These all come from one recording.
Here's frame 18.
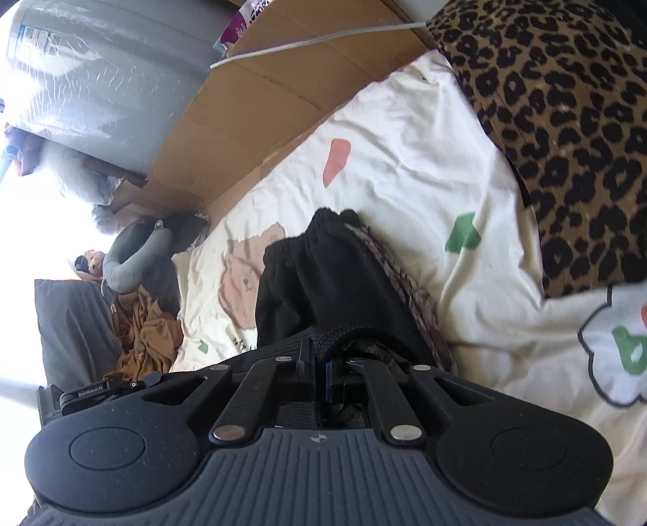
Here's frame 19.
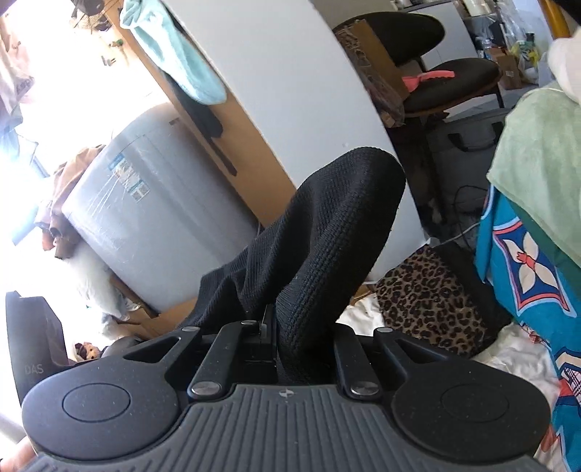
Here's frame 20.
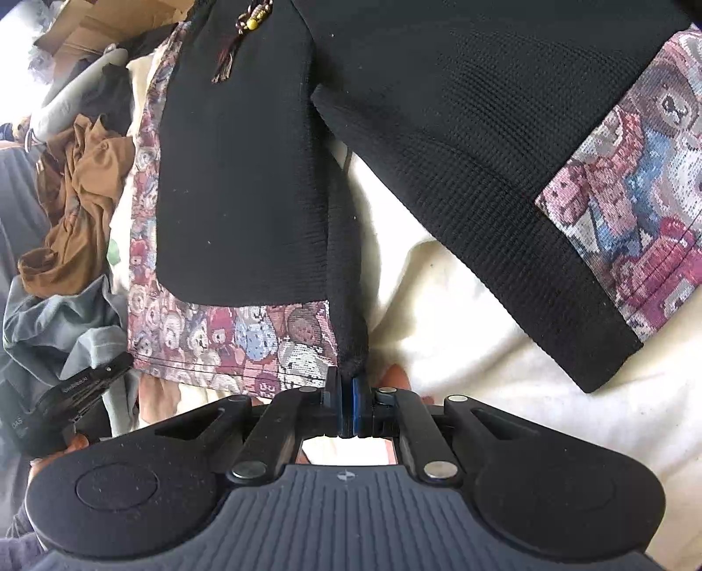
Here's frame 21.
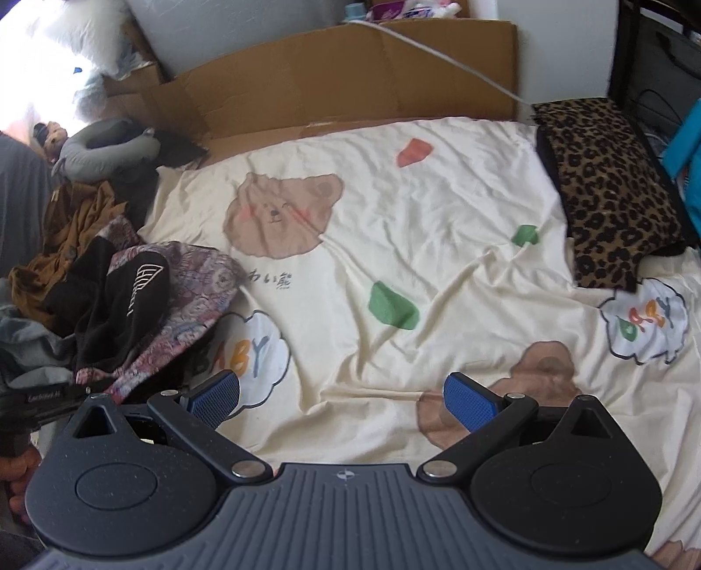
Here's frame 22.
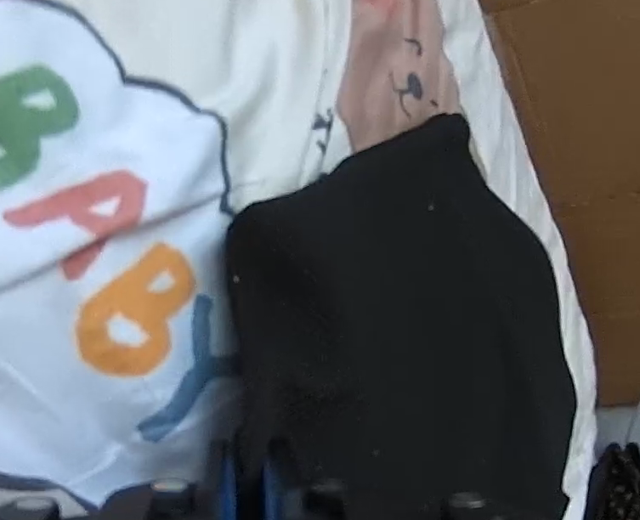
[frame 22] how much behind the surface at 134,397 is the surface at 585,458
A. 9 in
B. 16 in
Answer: B.
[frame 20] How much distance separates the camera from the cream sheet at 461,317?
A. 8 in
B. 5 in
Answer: B.
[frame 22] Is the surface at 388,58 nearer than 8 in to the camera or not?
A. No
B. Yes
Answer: A.
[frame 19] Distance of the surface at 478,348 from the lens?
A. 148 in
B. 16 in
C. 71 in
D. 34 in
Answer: B.
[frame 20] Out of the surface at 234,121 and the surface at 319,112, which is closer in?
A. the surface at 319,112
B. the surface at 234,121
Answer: A.
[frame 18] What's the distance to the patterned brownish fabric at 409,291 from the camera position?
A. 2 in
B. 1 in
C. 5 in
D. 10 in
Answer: D.
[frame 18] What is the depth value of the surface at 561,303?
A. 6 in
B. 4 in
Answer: A.
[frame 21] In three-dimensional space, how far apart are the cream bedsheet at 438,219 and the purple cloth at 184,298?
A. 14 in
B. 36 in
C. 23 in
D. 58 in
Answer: A.
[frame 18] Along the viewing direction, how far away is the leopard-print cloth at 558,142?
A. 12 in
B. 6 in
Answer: B.
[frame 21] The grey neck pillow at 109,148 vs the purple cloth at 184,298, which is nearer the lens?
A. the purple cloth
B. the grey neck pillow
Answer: A.
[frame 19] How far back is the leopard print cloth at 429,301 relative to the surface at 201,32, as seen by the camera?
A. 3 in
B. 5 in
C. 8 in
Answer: B.
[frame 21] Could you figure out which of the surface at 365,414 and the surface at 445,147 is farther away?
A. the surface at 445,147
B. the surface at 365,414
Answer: A.
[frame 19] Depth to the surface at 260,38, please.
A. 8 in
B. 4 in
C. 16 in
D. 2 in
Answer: C.
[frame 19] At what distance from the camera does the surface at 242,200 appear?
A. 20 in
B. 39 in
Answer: B.
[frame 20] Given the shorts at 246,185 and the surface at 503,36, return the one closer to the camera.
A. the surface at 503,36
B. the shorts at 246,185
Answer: A.
